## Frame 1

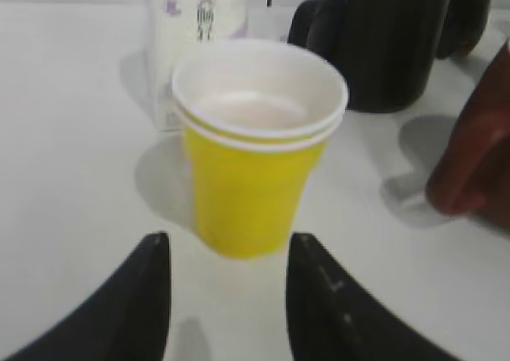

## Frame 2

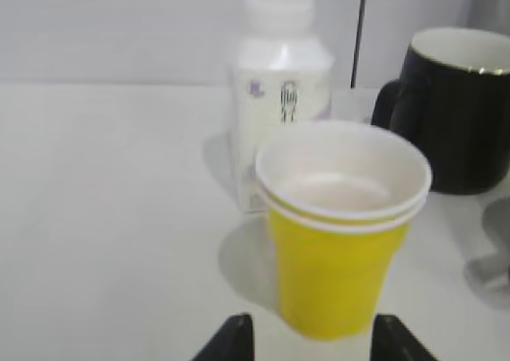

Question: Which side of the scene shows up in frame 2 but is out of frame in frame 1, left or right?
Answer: left

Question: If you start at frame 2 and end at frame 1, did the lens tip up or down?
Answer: down

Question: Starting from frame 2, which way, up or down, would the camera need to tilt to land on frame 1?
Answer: down

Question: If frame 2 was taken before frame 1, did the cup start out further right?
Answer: yes

